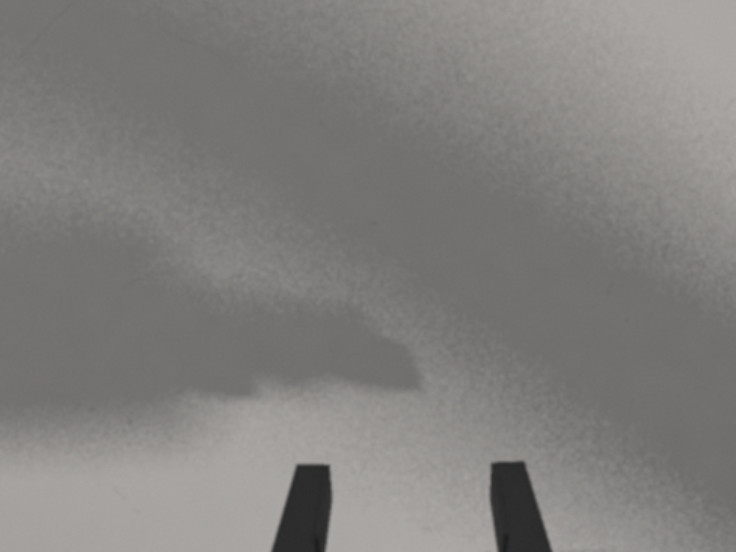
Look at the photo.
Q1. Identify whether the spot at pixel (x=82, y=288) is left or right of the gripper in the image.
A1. Left

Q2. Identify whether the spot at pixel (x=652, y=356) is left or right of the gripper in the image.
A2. Right

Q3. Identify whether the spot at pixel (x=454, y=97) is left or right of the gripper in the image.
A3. Right

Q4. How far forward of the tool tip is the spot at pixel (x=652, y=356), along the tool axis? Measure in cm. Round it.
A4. Approx. 4 cm

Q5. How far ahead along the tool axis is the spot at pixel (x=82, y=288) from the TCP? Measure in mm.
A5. Approx. 42 mm

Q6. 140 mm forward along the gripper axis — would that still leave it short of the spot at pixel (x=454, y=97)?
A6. No

